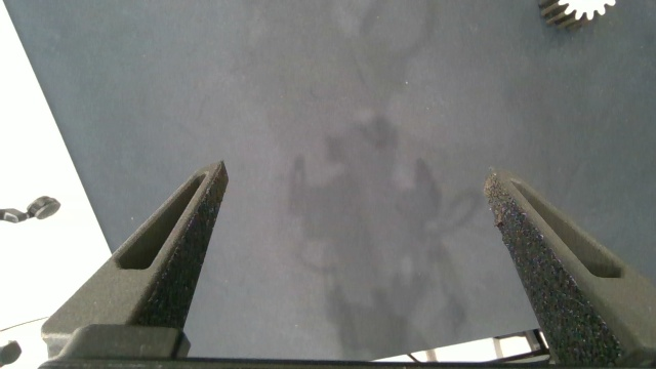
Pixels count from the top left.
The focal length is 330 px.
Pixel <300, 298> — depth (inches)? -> 12.7 inches
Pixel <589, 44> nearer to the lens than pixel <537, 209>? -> no
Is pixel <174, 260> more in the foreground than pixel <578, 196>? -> yes
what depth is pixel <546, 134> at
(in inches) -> 10.9 inches
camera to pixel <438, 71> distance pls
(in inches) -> 10.8 inches
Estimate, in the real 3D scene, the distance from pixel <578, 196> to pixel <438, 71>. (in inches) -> 6.4 inches
